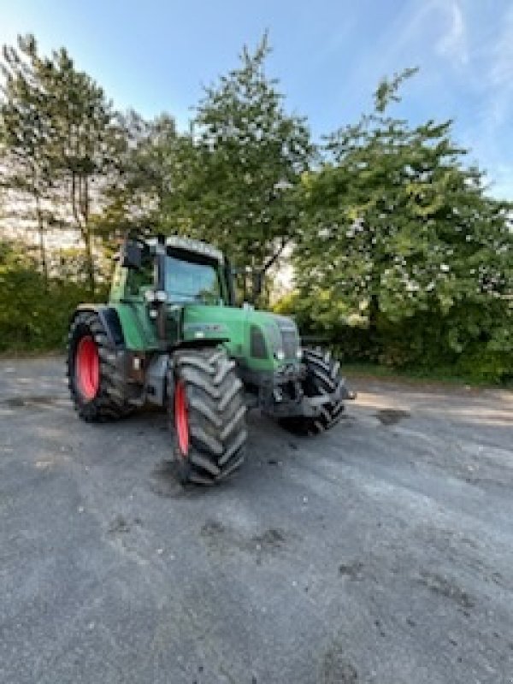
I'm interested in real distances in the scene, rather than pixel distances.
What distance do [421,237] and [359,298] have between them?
1619mm

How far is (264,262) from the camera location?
1132 cm

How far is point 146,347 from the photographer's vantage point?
13.1 ft

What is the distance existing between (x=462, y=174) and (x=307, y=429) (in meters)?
6.33

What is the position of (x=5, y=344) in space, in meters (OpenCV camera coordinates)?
(-7.07, 0.08, 10.86)

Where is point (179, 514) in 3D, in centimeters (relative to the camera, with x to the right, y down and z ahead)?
(-50, 113, 254)

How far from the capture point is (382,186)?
26.2 feet

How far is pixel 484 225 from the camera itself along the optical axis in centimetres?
735

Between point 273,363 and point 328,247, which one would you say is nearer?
point 273,363

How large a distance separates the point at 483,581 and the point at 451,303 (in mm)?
5774

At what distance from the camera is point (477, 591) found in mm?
1899

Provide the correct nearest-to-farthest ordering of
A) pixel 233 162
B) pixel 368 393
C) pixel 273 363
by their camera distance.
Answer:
1. pixel 273 363
2. pixel 368 393
3. pixel 233 162

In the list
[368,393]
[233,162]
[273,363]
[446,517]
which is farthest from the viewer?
[233,162]

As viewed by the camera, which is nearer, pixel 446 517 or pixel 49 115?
pixel 446 517

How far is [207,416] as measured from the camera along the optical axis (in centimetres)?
267

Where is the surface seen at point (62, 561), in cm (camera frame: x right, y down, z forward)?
(-103, 117, 205)

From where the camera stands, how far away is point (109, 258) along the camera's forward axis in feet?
42.1

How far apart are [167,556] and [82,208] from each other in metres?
13.4

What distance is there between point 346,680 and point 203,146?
11.5m

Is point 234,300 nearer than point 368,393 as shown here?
Yes

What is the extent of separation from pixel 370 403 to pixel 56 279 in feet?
35.6

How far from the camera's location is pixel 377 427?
4684 millimetres

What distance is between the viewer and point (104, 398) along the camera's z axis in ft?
13.7
